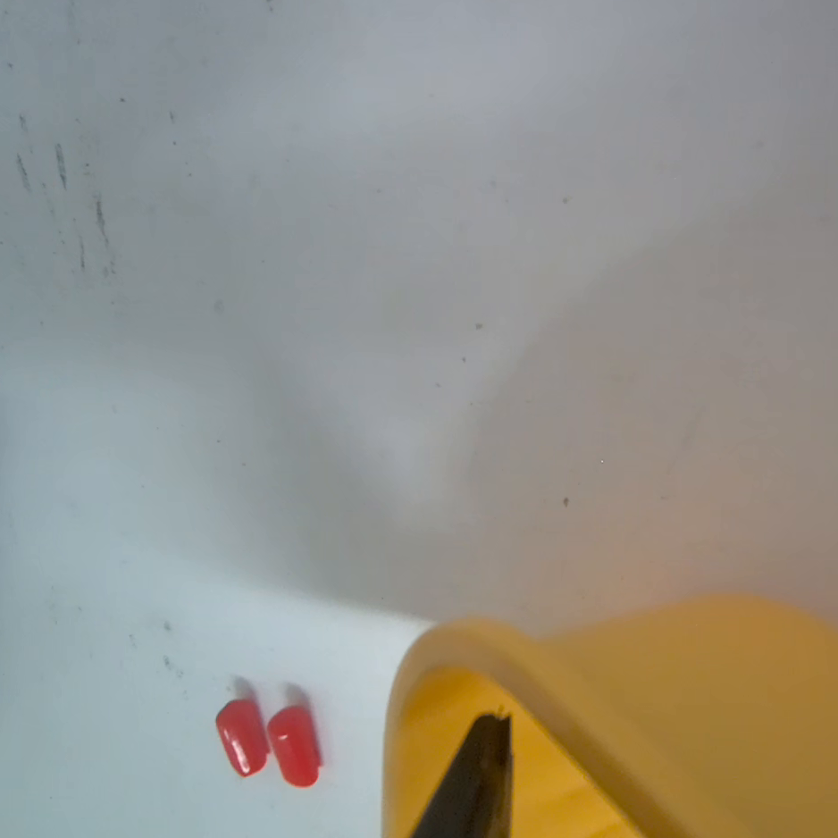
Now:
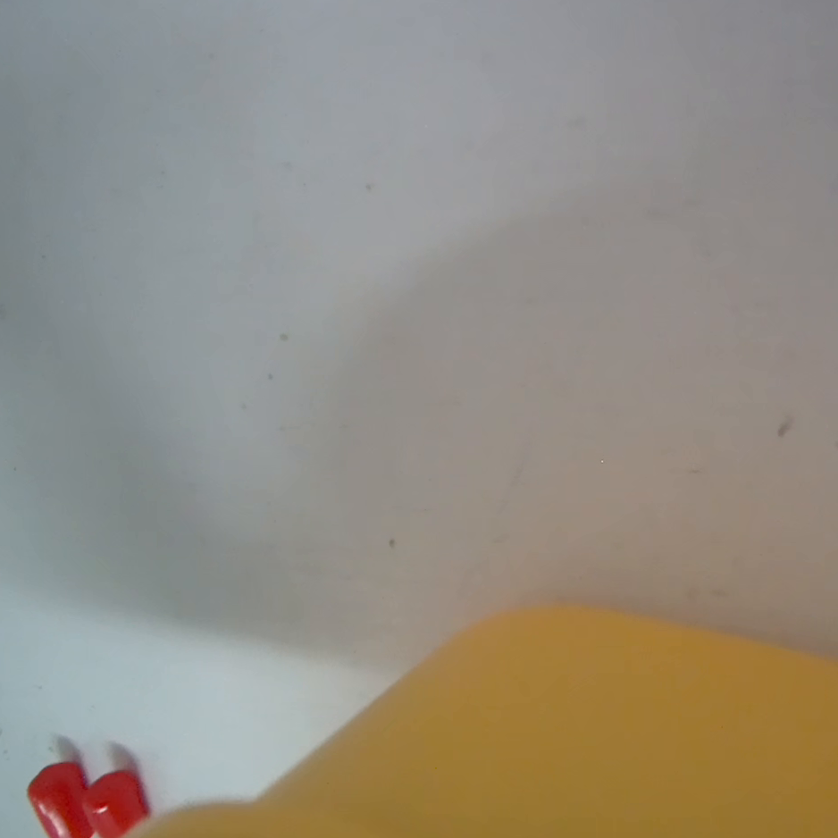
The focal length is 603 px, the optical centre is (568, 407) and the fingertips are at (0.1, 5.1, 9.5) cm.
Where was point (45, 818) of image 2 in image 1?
[228, 745]
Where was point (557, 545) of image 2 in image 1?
[718, 503]
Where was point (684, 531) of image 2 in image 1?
[837, 489]
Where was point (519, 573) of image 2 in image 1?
[682, 528]
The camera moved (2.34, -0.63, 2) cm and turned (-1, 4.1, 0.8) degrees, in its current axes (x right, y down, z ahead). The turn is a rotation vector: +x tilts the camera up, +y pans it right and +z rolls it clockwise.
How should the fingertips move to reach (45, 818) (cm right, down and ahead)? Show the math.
Match in image 1: (228, 745)
Lens distortion: small
Corrected for the turn = (228, 745) rotated by (1, -4.1, -0.8) degrees = (177, 751)
Shift in x = 177 − 45 = 132 px
Pixels from centre = 177 − 568 = -391 px
Depth = (focal length × move right − pixels from centre × move ahead) ÷ shift = (603 × 2.34 − (-391) × 2) ÷ 132 = (1411.02 − (-782)) ÷ 132 = 2193.02 ÷ 132 = 16.6 cm
Right of the camera ≈ -14.5 cm
Down from the camera ≈ 10.6 cm
From the fingertips = (right, down, depth) − fingertips = (-14.5, 10.6, 16.6) − (0.1, 5.1, 9.5) = (-14.6, 5.5, 7.1) cm
Between the fingers? no
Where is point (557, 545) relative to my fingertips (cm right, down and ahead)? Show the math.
Match in image 1: (718, 503)
Lens distortion: small
Corrected for the turn = (718, 503) rotated by (1, -4.1, -0.8) degrees = (674, 489)
Shift in x = 674 − 557 = 117 px
Pixels from centre = 674 − 568 = 106 px
Depth = (focal length × move right − pixels from centre × move ahead) ÷ shift = (603 × 2.34 − 106 × 2) ÷ 117 = (1411.02 − 212) ÷ 117 = 1199.02 ÷ 117 = 10.2 cm
Right of the camera ≈ -0.2 cm
Down from the camera ≈ 2.2 cm
From the fingertips = (right, down, depth) − fingertips = (-0.2, 2.2, 10.2) − (0.1, 5.1, 9.5) = (-0.3, -2.9, 0.7) cm
Between the fingers? no
